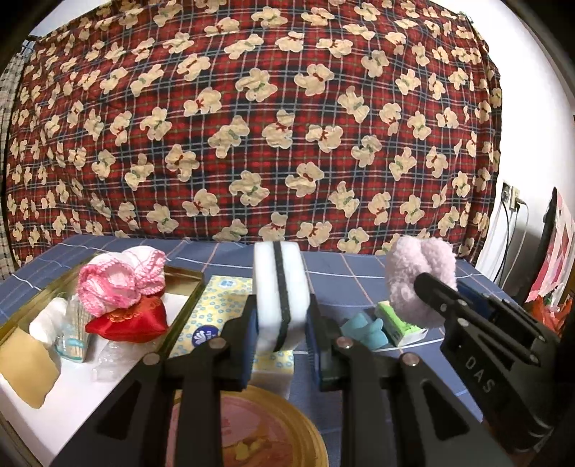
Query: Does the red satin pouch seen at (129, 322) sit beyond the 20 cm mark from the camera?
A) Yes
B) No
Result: B
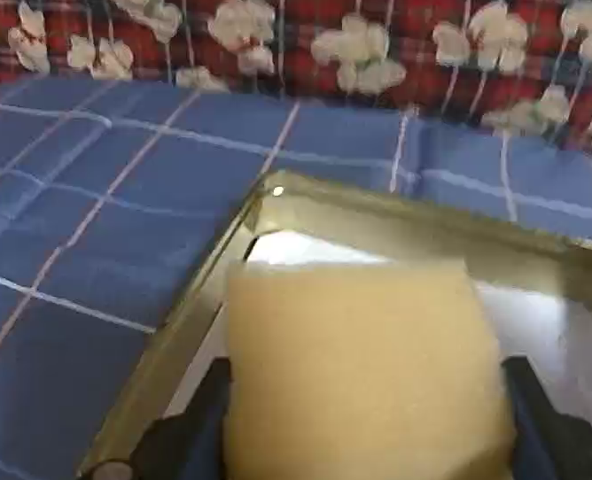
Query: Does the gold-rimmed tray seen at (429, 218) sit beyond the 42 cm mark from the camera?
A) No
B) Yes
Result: A
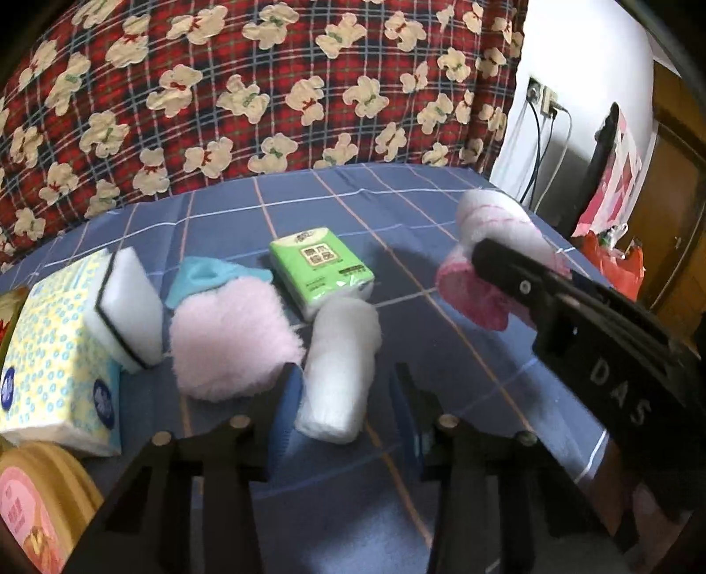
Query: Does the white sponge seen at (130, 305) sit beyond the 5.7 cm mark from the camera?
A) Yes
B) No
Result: A
